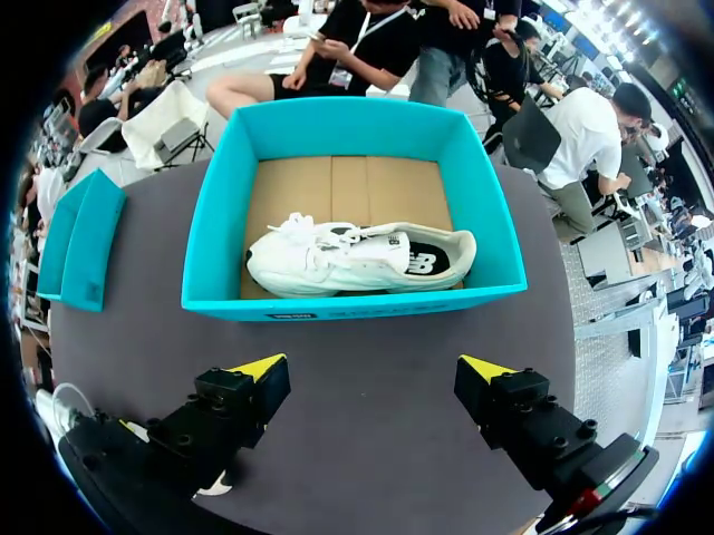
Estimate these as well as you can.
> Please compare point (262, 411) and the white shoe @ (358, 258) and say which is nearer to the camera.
point (262, 411)
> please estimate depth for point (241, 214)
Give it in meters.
0.317
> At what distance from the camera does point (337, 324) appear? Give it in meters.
0.327
